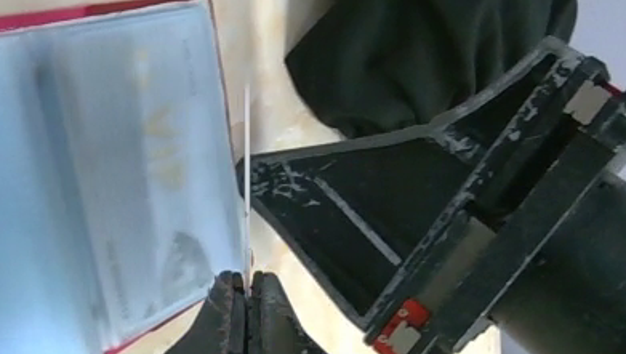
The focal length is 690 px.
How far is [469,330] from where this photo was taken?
194 mm

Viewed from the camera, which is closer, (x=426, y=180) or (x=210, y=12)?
(x=426, y=180)

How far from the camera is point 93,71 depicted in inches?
7.69

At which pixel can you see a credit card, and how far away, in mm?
(247, 167), 253 mm

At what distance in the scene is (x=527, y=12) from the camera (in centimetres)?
32.3

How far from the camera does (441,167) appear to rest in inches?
8.53

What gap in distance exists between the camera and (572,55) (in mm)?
191

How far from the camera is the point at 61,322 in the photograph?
18.5 cm

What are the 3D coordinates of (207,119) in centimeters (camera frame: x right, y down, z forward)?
(-3.7, -2.0, 23.7)

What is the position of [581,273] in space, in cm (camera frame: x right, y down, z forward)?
(7.0, 2.5, 18.7)

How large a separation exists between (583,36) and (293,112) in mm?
330

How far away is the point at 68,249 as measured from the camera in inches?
7.37

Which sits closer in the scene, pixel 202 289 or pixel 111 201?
pixel 111 201

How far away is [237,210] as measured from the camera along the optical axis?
252 millimetres

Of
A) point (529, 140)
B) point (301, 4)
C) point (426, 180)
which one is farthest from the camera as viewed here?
point (301, 4)

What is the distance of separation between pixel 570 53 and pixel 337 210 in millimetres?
86

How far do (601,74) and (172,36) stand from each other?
128 millimetres

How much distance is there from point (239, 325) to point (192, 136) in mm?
132
